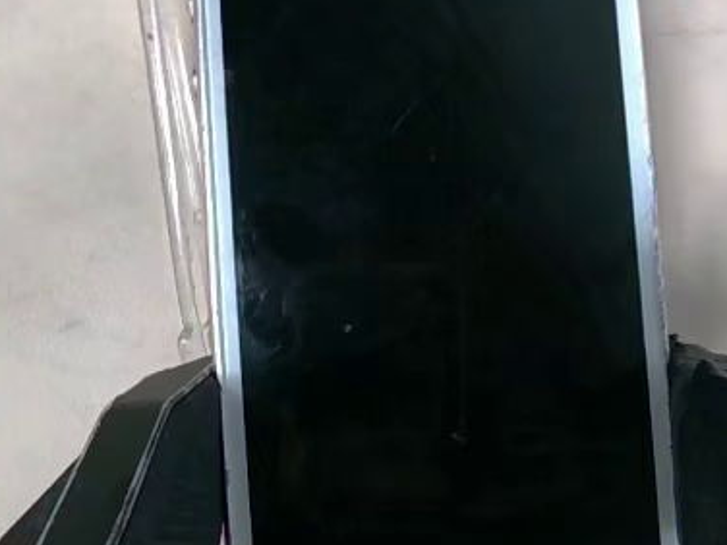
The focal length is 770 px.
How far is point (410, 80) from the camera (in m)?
0.09
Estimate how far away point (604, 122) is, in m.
0.09
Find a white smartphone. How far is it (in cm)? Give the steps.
Pixel: (436, 238)
Endpoints: (212, 290), (658, 261)
Size in the image = √((658 − 212)² + (290 − 261)²) = 447 px
Physical size ≈ 5.3 cm
Distance from the camera = focal length × physical size / size in the image = 770 × 5.3 / 447 = 9.1 cm
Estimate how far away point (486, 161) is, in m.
0.09
